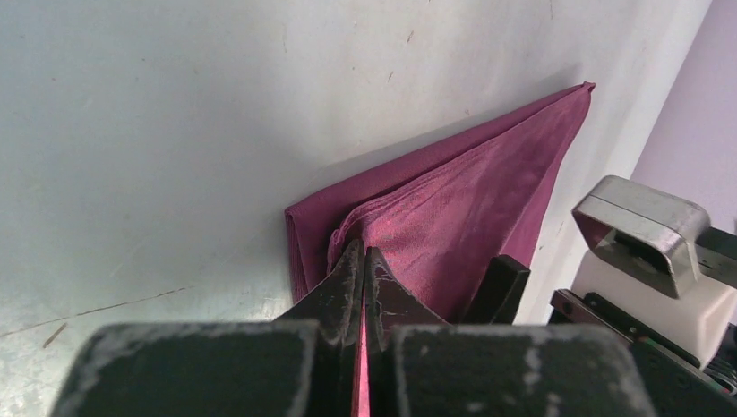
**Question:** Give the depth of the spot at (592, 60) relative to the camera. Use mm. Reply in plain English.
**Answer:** From where the picture was taken, the spot at (592, 60) is about 271 mm away.

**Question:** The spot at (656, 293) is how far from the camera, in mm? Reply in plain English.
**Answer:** In this image, the depth of the spot at (656, 293) is roughly 161 mm.

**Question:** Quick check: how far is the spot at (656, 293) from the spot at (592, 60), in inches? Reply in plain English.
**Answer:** A straight line from the spot at (656, 293) to the spot at (592, 60) would be 7.2 in long.

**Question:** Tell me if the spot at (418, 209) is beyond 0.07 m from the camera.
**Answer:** Yes.

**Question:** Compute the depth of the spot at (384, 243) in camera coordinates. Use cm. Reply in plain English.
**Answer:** The estimated depth of the spot at (384, 243) from the camera is 16.0 cm.

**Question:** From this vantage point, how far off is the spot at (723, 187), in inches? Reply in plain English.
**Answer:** The distance from the camera to the spot at (723, 187) is 22.8 in.

